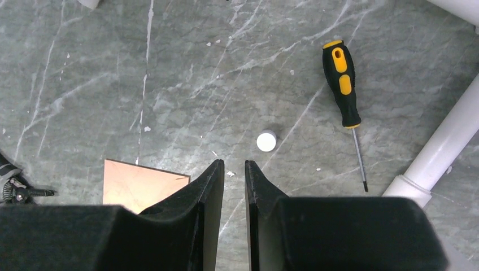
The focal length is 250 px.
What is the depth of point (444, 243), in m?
0.261
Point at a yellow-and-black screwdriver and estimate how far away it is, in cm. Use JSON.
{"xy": [338, 66], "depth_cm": 22.3}
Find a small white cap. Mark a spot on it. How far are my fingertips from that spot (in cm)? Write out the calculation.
Where the fingertips would meet: at (234, 165), depth: about 14.9 cm
Small white cap: at (266, 138), depth: about 25.0 cm
Forward = object depth - fingertip depth = 25.0 - 14.9 = 10.1 cm
Right of the fingertips: about 2.9 cm
Down from the fingertips: about -1.4 cm
Total distance = sqrt(forward^2 + right^2 + down^2) = sqrt(10.1^2 + 2.9^2 + (-1.4)^2) = 10.6 cm
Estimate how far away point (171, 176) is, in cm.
29.4
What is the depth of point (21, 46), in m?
0.297
